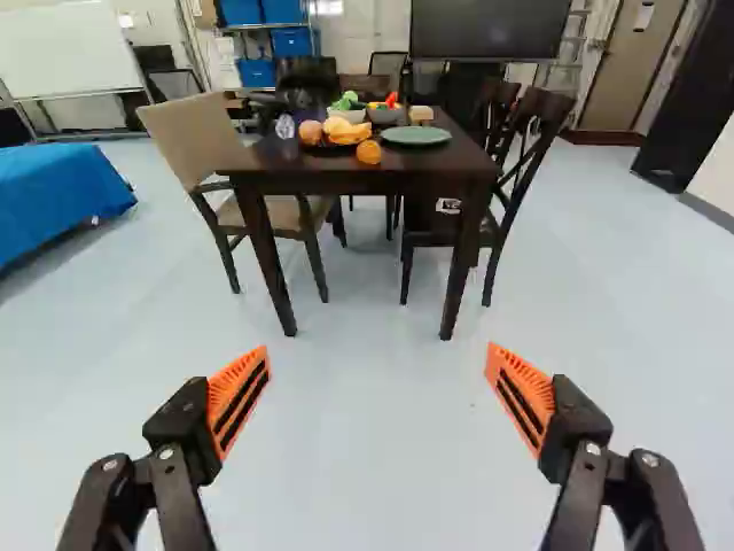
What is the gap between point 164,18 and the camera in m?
3.433

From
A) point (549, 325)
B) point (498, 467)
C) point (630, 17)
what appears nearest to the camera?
point (498, 467)

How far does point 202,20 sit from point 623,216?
4569mm

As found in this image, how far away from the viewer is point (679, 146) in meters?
2.454

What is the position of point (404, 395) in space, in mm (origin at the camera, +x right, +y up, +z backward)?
(97, -390, -1000)

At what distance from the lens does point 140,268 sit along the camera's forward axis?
5.316ft

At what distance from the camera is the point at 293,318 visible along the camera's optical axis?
117.0cm

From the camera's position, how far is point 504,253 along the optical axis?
169.4 cm

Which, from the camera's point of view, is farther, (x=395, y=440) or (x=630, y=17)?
(x=630, y=17)

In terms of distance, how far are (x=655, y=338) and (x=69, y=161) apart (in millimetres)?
3473

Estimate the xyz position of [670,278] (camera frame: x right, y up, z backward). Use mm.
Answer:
(1689, 60, -1532)

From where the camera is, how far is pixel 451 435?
2.937 ft

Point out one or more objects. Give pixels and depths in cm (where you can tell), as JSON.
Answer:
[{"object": "green plate", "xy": [418, 134], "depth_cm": 98.6}, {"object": "round peach-coloured fruit", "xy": [309, 132], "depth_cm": 89.1}, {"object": "dark wooden chair", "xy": [523, 161]}, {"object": "dark table", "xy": [344, 181], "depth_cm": 74.3}, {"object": "tan armchair", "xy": [201, 138], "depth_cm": 105.2}, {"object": "orange", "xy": [368, 152], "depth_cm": 74.7}]

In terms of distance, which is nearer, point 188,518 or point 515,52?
point 188,518

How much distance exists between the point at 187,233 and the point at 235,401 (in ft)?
7.299

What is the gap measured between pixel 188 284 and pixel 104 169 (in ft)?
4.531

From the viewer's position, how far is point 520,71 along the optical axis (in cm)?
369.8

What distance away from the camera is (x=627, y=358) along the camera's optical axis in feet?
3.655
